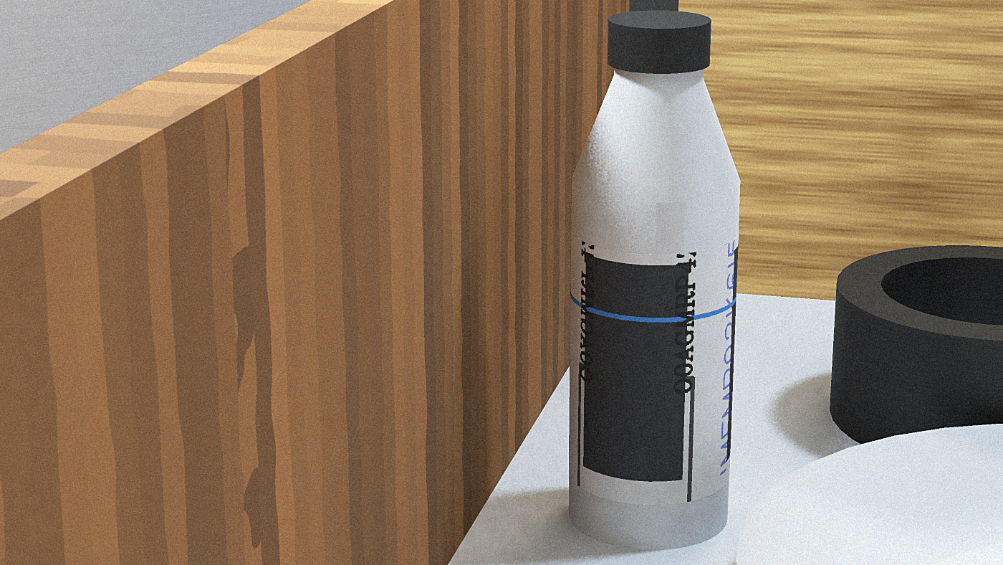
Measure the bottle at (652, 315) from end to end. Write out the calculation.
True span ≈ 16.2 cm
Edge pixels: (649, 549), (658, 10)
Span in the image = √((658 - 649)² + (549 - 10)²) = 539 px
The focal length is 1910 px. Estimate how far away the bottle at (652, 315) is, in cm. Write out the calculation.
Depth = focal length × true span / span in the image = 1910 × 16.2 / 539 = 57.4 cm
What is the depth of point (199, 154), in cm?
36.3
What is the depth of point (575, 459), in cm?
58.9
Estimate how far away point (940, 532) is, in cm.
57.5
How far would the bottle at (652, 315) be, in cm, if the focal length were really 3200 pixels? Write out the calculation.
Depth = focal length × true span / span in the image = 3200 × 16.2 / 539 = 96.2 cm
